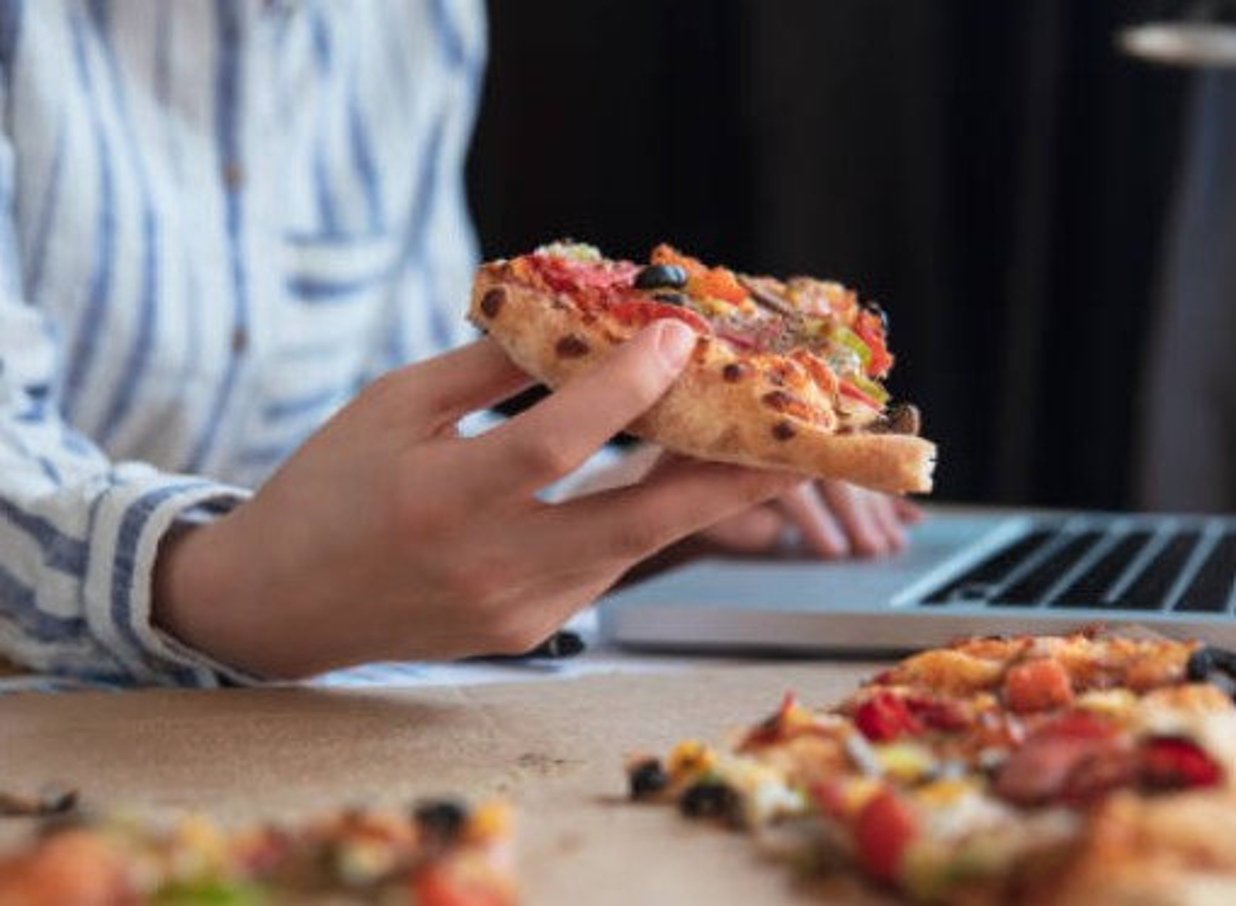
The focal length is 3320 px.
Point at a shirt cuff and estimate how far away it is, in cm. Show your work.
Position in the image: (132, 576)
Edge pixels: (146, 477), (151, 683)
Apparent span = sqrt((151 - 146)^2 + (683 - 477)^2) = 206 px
Real span: about 5.7 cm
Distance from the camera = focal length * real span / apparent span = 3320 * 5.7 / 206 = 91.9 cm
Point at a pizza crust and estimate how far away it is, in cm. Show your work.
Position in the image: (698, 394)
Edge pixels: (469, 307), (926, 487)
Apparent span = sqrt((926 - 469)^2 + (487 - 307)^2) = 491 px
Real span: about 12.1 cm
Distance from the camera = focal length * real span / apparent span = 3320 * 12.1 / 491 = 81.8 cm
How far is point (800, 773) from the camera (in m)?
0.734
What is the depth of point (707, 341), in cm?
83.7
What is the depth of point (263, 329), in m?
1.151
